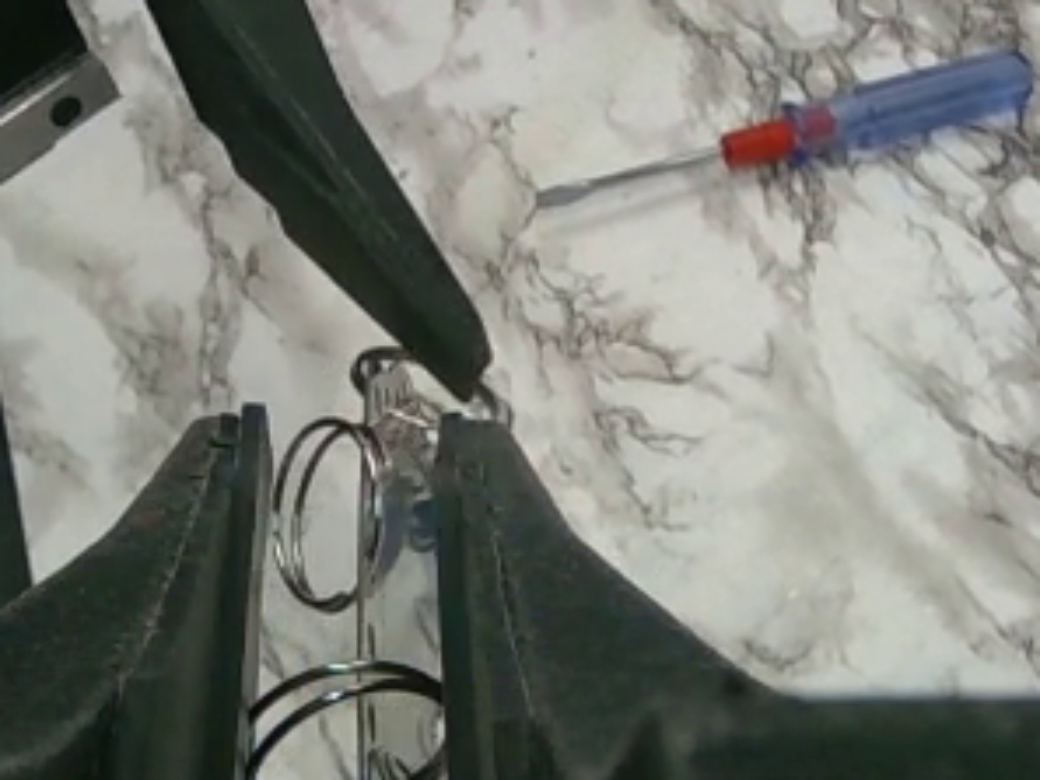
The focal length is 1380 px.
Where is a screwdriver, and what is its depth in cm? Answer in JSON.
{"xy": [884, 113], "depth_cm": 50.5}
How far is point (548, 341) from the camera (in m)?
0.478
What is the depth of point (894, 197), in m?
0.498
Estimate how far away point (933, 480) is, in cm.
42.4
